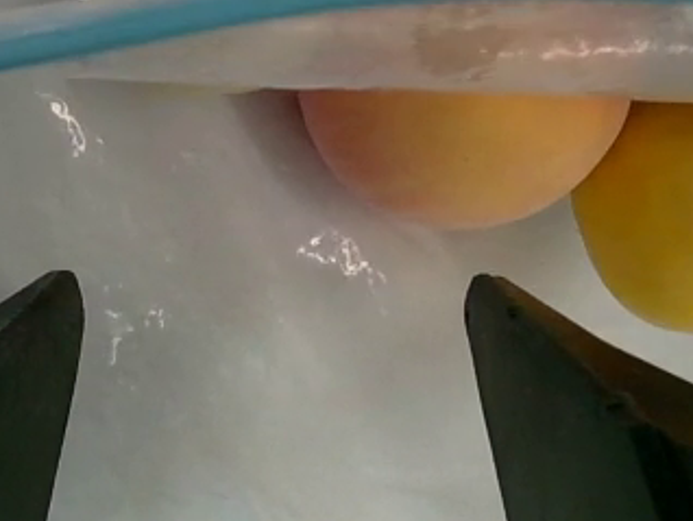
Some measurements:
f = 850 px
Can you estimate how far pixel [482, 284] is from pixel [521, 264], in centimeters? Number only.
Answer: 10.0
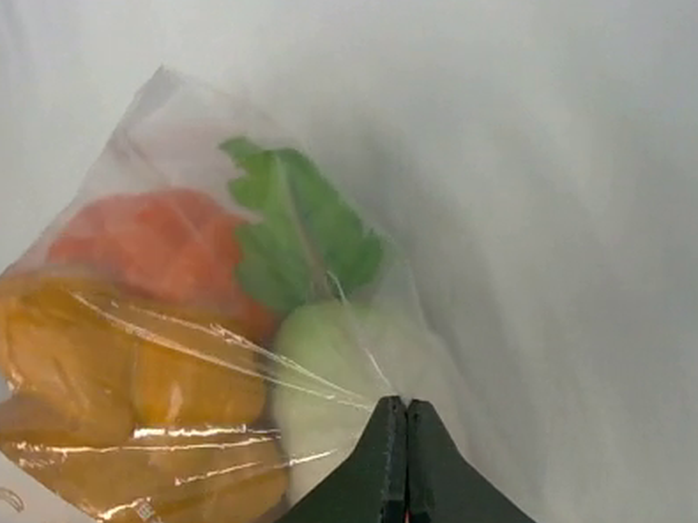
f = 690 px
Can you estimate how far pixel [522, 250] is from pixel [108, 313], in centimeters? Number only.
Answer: 11.8
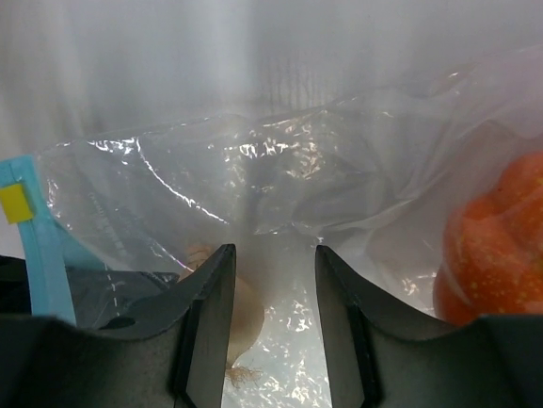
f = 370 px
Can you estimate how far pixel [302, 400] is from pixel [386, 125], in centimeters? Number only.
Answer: 14.9
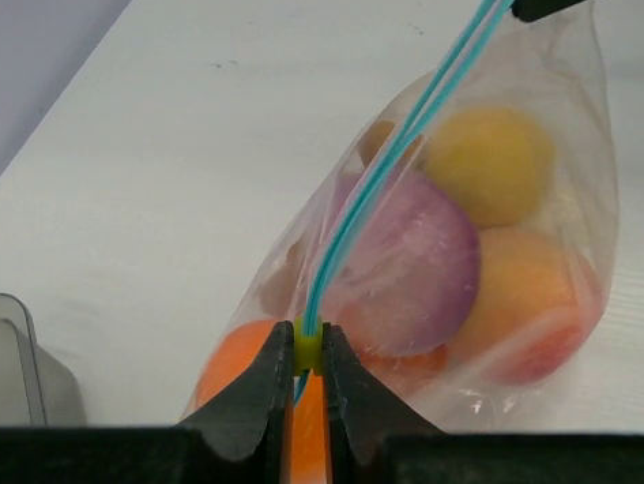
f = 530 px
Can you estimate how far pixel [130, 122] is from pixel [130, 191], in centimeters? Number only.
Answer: 9.9
